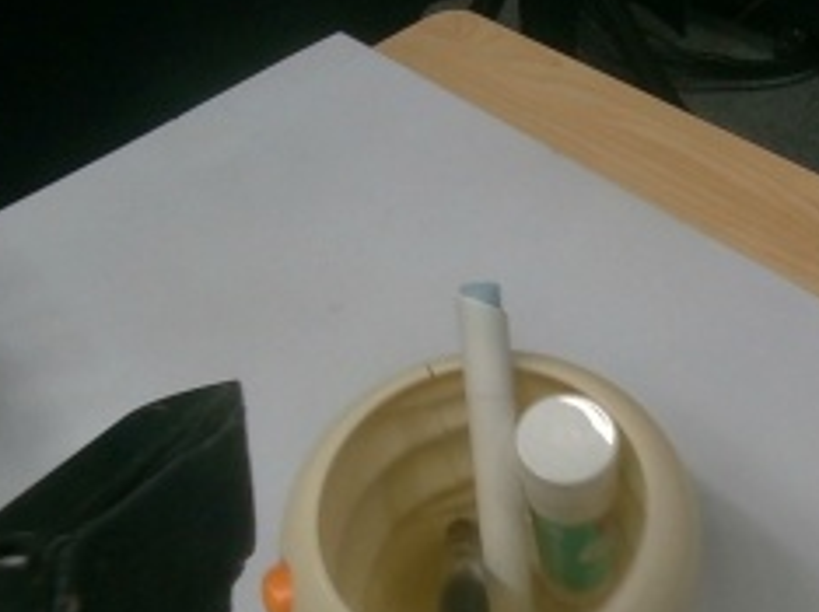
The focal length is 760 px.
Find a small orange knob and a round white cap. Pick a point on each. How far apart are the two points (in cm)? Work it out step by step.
Small orange knob: at (278, 578), depth ≈ 17.7 cm
Round white cap: at (565, 428), depth ≈ 18.9 cm
Offset across the image ≈ 7.6 cm
Depth offset = 18.9 - 17.7 = 1.2 cm
Distance = sqrt(offset across the image^2 + depth offset^2) = sqrt(7.6^2 + 1.2^2) = 7.7 cm
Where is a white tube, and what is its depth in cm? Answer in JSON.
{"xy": [481, 316], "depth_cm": 18.7}
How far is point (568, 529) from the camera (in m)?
0.206
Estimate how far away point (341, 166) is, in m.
0.418
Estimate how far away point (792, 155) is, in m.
1.363
